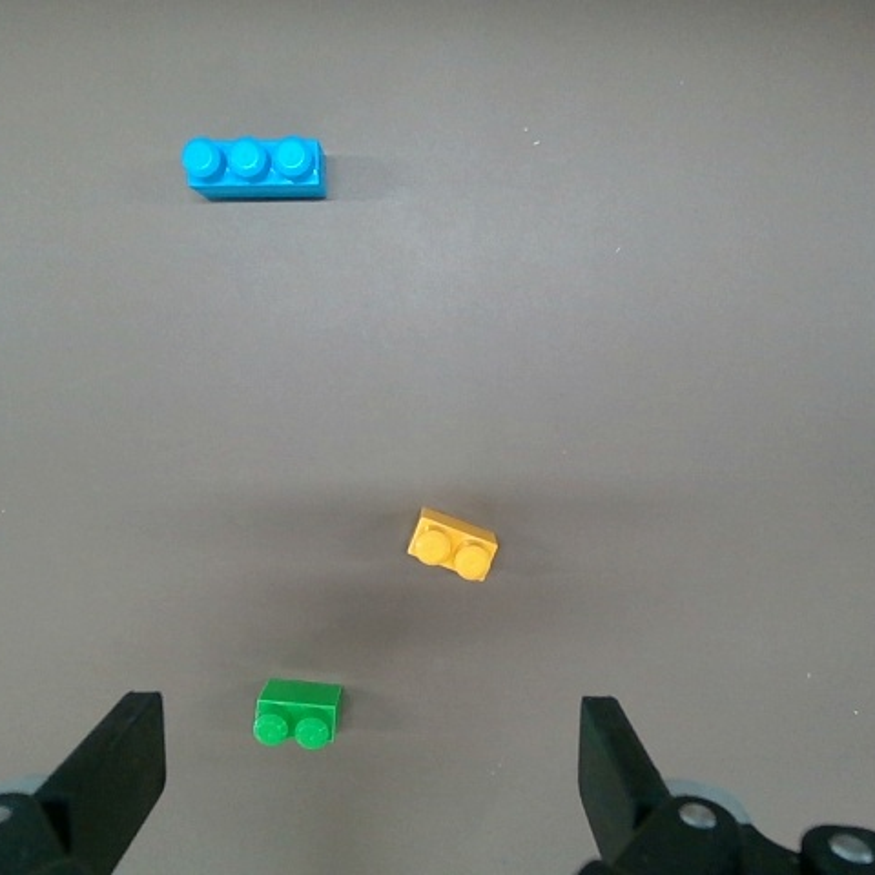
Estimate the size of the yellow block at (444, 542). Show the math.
Physical size: about 6.0 cm
Edge pixels: (414, 531), (491, 559)
Size in the image = sqrt((491 - 414)^2 + (559 - 531)^2) = 82 px
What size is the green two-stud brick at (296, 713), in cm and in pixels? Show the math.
Physical size: about 6.3 cm
Edge pixels: (257, 710), (338, 717)
Size in the image = sqrt((338 - 257)^2 + (717 - 710)^2) = 81 px
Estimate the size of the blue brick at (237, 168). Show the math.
Physical size: about 9.6 cm
Edge pixels: (185, 168), (325, 168)
Size in the image = 325 - 185 = 140 px
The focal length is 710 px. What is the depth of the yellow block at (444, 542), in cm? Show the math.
Distance = focal length * physical size / size in the image = 710 * 6.0 / 82 = 52.0 cm
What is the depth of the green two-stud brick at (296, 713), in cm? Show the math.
Distance = focal length * physical size / size in the image = 710 * 6.3 / 81 = 55.2 cm
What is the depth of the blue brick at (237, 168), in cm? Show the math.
Distance = focal length * physical size / size in the image = 710 * 9.6 / 140 = 48.7 cm
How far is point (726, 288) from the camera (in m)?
0.542
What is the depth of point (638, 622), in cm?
57.7
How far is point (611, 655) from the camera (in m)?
0.580
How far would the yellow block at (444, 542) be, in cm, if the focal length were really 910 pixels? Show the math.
Distance = focal length * physical size / size in the image = 910 * 6.0 / 82 = 66.6 cm
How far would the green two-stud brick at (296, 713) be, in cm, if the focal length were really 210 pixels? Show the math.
Distance = focal length * physical size / size in the image = 210 * 6.3 / 81 = 16.3 cm
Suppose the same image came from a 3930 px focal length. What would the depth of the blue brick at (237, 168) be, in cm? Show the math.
Distance = focal length * physical size / size in the image = 3930 * 9.6 / 140 = 269.5 cm
